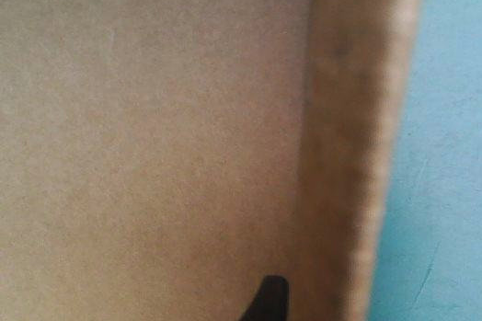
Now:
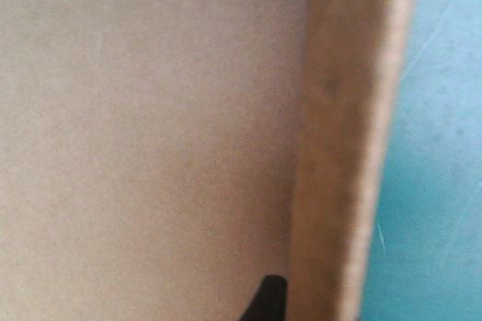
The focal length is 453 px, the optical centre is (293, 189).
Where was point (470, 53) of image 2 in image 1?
[414, 97]
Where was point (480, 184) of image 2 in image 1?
[429, 161]
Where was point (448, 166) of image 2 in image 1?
[411, 153]
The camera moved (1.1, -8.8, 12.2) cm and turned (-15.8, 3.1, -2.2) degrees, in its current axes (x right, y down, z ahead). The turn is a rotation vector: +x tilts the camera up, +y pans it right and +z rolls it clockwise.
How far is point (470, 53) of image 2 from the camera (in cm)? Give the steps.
Same point in image 1: (414, 97)
Lens distortion: small
With the camera's turn undone = (414, 97) rotated by (15.8, -3.1, 2.2) degrees = (405, -37)
Shift in y = -37 - 53 = -90 px
Pixels from centre = -37 - 189 = -226 px
Depth = (focal length * move down - pixels from centre * move ahead) / shift = (453 * (-8.8) - (-226) * 12.2) / (-90) = (-3986.4 - (-2757.2)) / (-90) = -1229.2 / (-90) = 13.7 cm
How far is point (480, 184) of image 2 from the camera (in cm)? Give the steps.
Same point in image 1: (429, 161)
Lens distortion: small
With the camera's turn undone = (429, 161) rotated by (15.8, -3.1, 2.2) degrees = (413, 37)
Shift in y = 37 - 184 = -147 px
Pixels from centre = 37 - 189 = -152 px
Depth = (focal length * move down - pixels from centre * move ahead) / shift = (453 * (-8.8) - (-152) * 12.2) / (-147) = (-3986.4 - (-1854.4)) / (-147) = -2132 / (-147) = 14.5 cm
